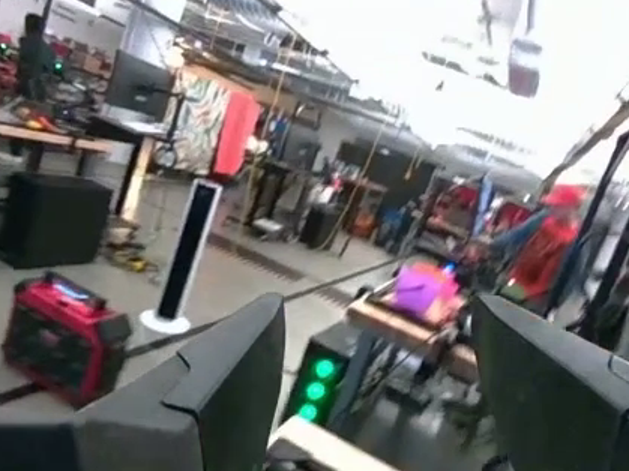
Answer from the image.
Depth of pixel [87, 144] from the viewer? Use m. Digits only.
Answer: 3.49
Depth of pixel [458, 467] from the viewer? Use m. Digits only.
Answer: 2.35
Depth of pixel [371, 72] from the viewer? Use m. Digits only.
Answer: 5.59
Depth of pixel [452, 92] from the viewer? Use m. Digits only.
Answer: 5.29
